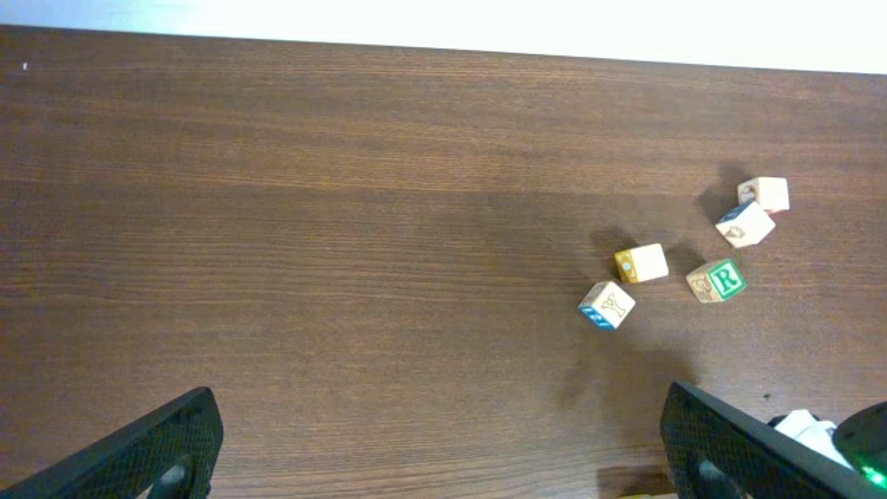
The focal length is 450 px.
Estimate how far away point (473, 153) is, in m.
0.44
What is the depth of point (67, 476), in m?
0.06
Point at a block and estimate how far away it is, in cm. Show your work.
Position in the image: (607, 304)
Opposite edges: (590, 289), (623, 319)
Size in the image = sqrt((623 - 590)^2 + (319 - 289)^2) = 45 px
Real size ≈ 3.8 cm
Depth = focal length * real size / size in the image = 450 * 3.8 / 45 = 38.0 cm
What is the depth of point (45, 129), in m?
0.40
